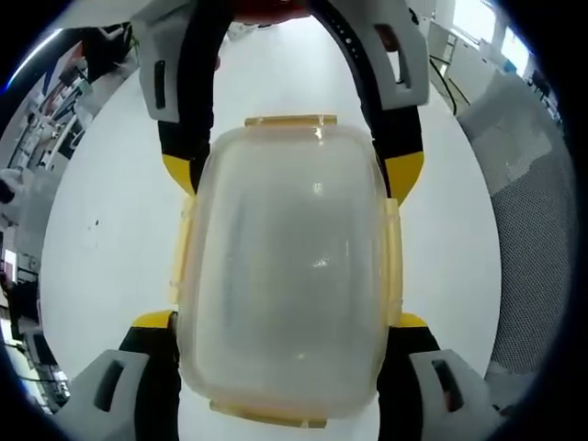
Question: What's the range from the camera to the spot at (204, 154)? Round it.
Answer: The camera depth at the spot at (204, 154) is 4 in.

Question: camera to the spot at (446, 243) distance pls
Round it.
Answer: The spot at (446, 243) sits 6 in from the camera.

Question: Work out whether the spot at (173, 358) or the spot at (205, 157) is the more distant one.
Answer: In this photo, of the spot at (173, 358) and the spot at (205, 157), the more distant one is the spot at (205, 157).

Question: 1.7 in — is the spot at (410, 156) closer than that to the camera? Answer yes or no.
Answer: no

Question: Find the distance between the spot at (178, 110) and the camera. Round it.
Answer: The range from the camera to the spot at (178, 110) is 3 in.

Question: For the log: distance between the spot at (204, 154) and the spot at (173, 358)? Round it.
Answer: The distance separating the spot at (204, 154) and the spot at (173, 358) is roughly 4 in.

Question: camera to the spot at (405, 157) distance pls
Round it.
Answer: From where the picture was taken, the spot at (405, 157) is about 3 in away.

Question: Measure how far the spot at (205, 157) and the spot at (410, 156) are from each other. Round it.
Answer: distance from the spot at (205, 157) to the spot at (410, 156) is roughly 4 in

